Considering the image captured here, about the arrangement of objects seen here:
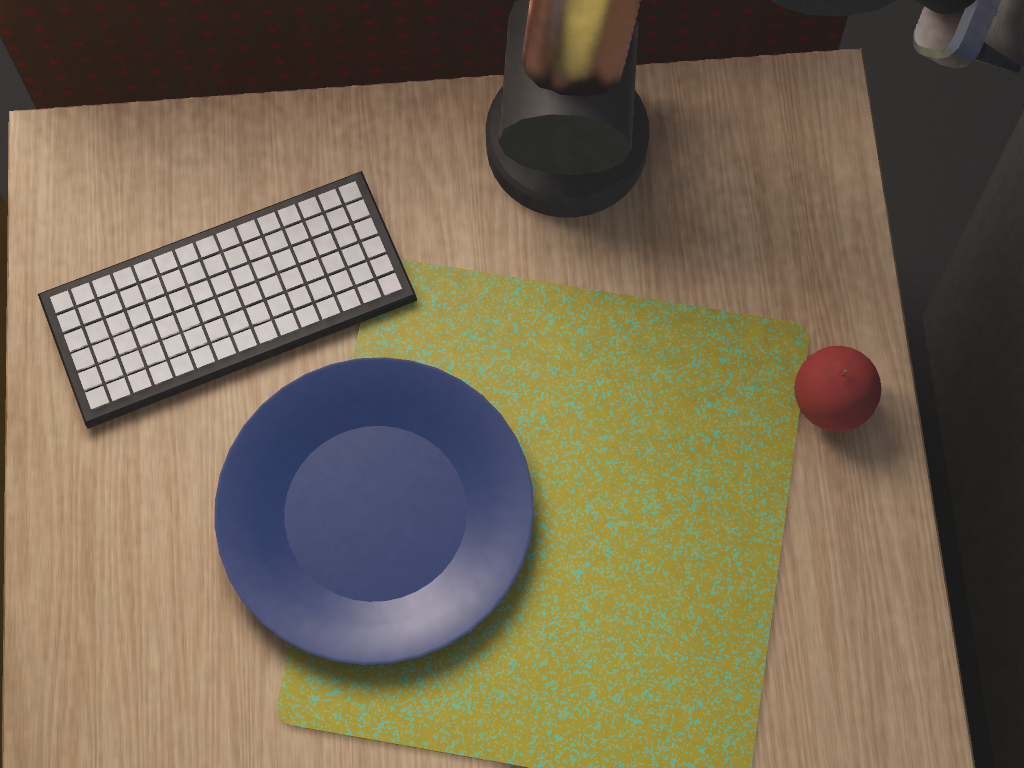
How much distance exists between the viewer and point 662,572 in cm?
162.6

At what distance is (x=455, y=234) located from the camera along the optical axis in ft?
5.693

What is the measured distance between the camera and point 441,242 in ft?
5.685

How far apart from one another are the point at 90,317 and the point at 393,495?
305 millimetres

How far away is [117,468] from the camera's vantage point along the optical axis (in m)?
1.665

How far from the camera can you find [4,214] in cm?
196.8

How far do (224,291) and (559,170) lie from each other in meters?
0.306

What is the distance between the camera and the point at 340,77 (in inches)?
76.20

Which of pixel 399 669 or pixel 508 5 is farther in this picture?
pixel 508 5

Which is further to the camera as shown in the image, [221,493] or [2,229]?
[2,229]

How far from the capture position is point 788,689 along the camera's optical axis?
5.232ft

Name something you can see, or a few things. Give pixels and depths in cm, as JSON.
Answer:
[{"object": "plate", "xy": [374, 511], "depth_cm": 164.2}]

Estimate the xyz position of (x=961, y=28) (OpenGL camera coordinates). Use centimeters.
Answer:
(32.6, 25.8, -143.0)

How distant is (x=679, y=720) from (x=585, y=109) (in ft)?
1.630

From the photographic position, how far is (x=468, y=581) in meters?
1.614

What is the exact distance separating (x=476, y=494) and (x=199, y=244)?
0.330m

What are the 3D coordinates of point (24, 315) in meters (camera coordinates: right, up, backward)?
(-0.424, 0.060, -1.713)

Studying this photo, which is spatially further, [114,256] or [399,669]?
[114,256]
